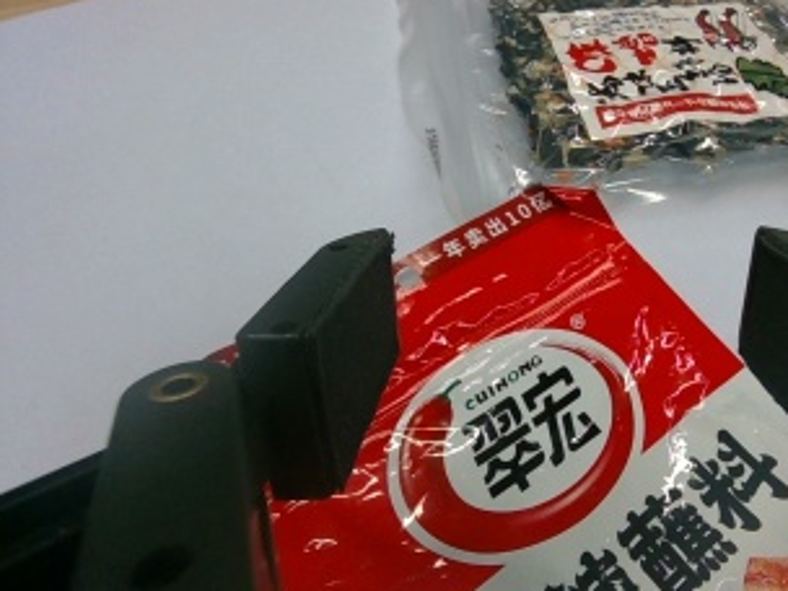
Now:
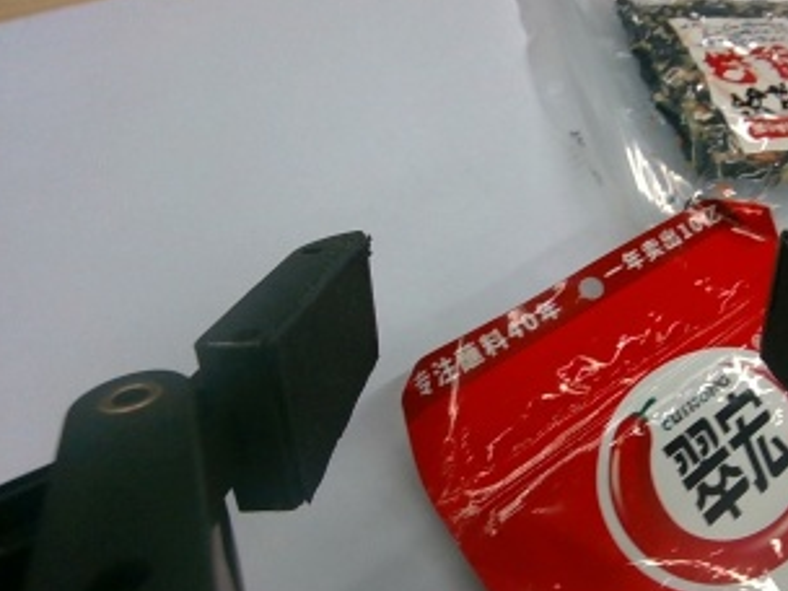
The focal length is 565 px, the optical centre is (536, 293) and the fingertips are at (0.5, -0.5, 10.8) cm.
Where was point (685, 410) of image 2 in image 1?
[492, 390]
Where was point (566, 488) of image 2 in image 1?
[361, 470]
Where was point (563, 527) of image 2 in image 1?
[353, 507]
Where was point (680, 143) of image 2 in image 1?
[528, 134]
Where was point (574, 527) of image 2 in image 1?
[362, 506]
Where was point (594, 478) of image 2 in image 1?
[386, 457]
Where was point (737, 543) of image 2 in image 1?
[518, 513]
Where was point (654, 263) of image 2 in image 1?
[476, 250]
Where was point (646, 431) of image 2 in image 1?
[447, 411]
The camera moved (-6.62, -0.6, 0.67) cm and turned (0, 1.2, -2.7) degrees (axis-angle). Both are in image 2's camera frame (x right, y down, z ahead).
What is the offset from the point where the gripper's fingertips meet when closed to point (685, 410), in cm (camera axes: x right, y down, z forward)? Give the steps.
Match in image 1: (492, 390)
Lens distortion: small
With the camera's turn undone = (492, 390) rotated by (0, -1.2, 2.7) degrees = (476, 388)
Shift in x = 476 − 685 = -209 px
Pixels from centre = 476 − 536 = -60 px
Depth = (focal length × move right − pixels from centre × move ahead) / shift = (565 × (-6.62) − (-60) × 0.67) / (-209) = (-3740.3 − (-40.2)) / (-209) = -3700.1 / (-209) = 17.7 cm
Right of the camera = (x − centre x) × depth / focal length = (685 − 536) × 17.7 / 565 = 4.7 cm
Down from the camera = (y − centre y) × depth / focal length = (410 − 293) × 17.7 / 565 = 3.7 cm
From the fingertips = (right, down, depth) − fingertips = (4.7, 3.7, 17.7) − (0.5, -0.5, 10.8) = (4.2, 4.2, 6.9) cm
Is that point where the fingertips would close? no
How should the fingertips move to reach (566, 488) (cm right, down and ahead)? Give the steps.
Match in image 1: (361, 470)
Lens distortion: small
With the camera's turn undone = (361, 470) rotated by (0, -1.2, 2.7) degrees = (340, 462)
Shift in x = 340 − 566 = -226 px
Pixels from centre = 340 − 536 = -196 px
Depth = (focal length × move right − pixels from centre × move ahead) / shift = (565 × (-6.62) − (-196) × 0.67) / (-226) = (-3740.3 − (-131.32)) / (-226) = -3608.98 / (-226) = 16.0 cm
Right of the camera = (x − centre x) × depth / focal length = (566 − 536) × 16.0 / 565 = 0.8 cm
Down from the camera = (y − centre y) × depth / focal length = (488 − 293) × 16.0 / 565 = 5.5 cm
From the fingertips = (right, down, depth) − fingertips = (0.8, 5.5, 16.0) − (0.5, -0.5, 10.8) = (0.3, 6.0, 5.2) cm
Is that point where the fingertips would close? no
